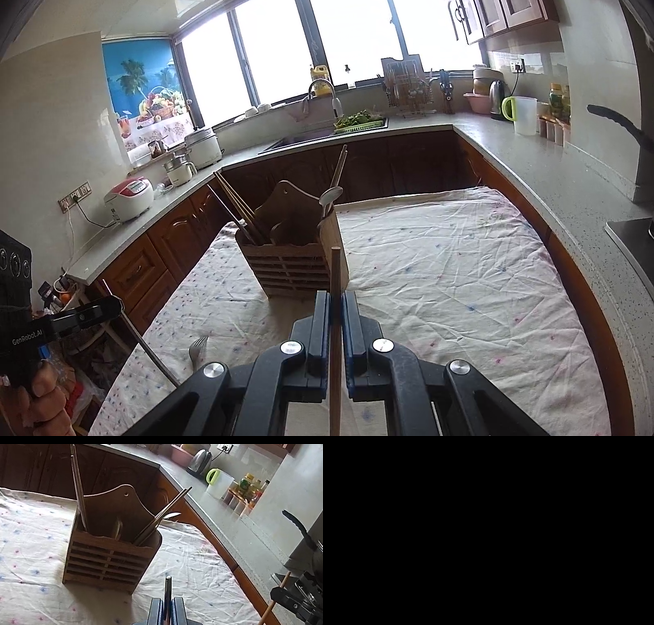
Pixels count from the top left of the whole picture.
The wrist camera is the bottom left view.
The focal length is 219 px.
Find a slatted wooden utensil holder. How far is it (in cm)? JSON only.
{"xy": [111, 546], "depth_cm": 34.2}
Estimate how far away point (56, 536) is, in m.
0.447
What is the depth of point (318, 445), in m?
0.748
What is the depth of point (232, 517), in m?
1.078
